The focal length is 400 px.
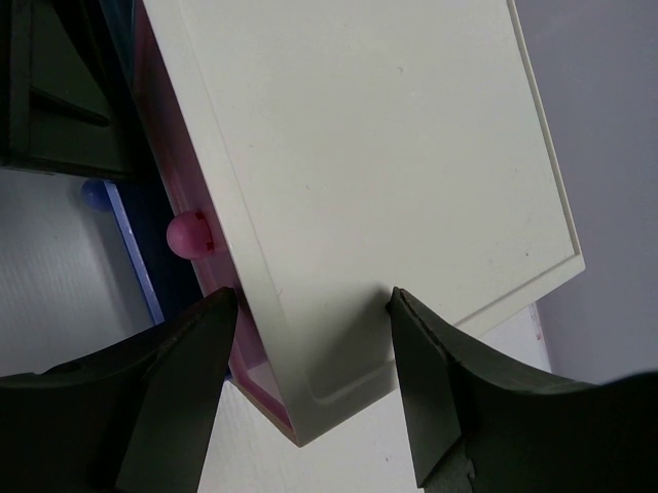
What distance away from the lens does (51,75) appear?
13.7 cm

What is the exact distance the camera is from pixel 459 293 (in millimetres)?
163

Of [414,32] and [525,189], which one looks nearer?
[414,32]

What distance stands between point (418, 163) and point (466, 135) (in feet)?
0.101

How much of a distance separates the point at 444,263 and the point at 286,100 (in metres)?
0.086

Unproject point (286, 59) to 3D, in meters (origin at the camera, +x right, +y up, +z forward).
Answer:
(-0.014, 0.065, 0.134)

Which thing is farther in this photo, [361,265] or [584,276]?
[584,276]

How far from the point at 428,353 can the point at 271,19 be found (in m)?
0.116

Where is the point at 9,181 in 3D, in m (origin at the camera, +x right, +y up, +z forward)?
(-0.181, 0.041, 0.226)

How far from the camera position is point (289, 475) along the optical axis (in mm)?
292

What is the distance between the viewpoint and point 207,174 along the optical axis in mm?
118

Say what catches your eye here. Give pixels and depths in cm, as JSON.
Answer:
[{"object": "pink knob", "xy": [188, 234], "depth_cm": 14.6}]

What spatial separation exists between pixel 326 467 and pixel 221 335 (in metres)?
0.225

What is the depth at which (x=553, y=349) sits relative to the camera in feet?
1.461

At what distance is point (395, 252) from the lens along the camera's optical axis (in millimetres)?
150

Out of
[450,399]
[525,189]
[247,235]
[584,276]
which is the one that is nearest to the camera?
[450,399]

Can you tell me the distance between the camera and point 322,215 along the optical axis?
137 mm

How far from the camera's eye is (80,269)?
239mm
